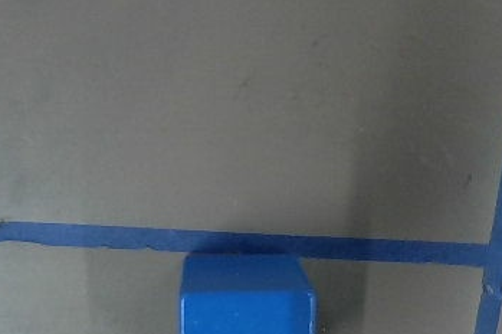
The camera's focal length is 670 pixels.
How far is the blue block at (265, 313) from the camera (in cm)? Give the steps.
True size: about 4.8 cm
Opposite edges: (180, 313), (314, 313)
Size in pixels = 314 - 180 = 134 px
Distance = focal length * true size / size in pixels = 670 * 4.8 / 134 = 24.0 cm
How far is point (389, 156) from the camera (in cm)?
27.3
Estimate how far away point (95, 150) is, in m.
0.27
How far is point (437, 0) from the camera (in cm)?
25.8
